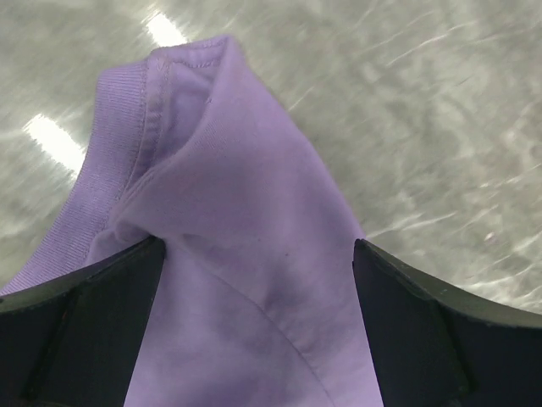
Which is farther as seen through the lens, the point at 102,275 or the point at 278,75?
the point at 278,75

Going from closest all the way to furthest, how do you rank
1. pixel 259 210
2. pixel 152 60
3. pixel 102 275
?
pixel 102 275 < pixel 152 60 < pixel 259 210

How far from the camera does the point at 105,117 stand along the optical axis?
0.431 ft

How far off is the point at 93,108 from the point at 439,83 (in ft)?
0.52

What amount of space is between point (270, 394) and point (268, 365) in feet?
0.06

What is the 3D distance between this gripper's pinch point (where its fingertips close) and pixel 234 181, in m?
0.03

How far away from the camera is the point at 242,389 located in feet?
0.57

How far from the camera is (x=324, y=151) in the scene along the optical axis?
0.518 feet

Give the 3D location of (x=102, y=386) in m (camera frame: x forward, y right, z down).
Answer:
(0.098, -0.050, 0.054)

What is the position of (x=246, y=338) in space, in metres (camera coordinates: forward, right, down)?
(0.169, -0.012, 0.068)

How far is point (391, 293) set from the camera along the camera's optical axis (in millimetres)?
101

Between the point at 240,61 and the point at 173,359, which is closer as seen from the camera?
the point at 240,61

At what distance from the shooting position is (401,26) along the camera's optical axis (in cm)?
15.0

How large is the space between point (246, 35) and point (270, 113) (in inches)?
1.29

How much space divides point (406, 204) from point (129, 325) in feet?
0.47

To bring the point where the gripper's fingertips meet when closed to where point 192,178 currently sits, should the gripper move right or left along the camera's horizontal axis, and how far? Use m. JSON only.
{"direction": "left", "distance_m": 0.027}

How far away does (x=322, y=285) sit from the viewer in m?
0.17

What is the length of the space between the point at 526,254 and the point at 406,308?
6.69 inches

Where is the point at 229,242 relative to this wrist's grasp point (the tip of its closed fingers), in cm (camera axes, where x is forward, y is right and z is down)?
(0.4, -1.3, -0.1)

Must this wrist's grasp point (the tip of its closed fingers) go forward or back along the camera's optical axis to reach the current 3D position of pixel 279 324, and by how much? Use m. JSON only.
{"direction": "forward", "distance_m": 0.023}

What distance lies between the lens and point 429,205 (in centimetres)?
18.0

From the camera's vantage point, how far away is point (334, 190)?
0.16 meters

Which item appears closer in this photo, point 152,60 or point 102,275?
point 102,275

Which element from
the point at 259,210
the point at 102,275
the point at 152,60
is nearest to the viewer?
the point at 102,275

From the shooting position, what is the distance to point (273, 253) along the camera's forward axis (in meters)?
0.16

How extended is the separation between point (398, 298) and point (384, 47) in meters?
0.12

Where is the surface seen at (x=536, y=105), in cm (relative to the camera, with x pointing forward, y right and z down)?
(17.8, 14.5, -5.4)
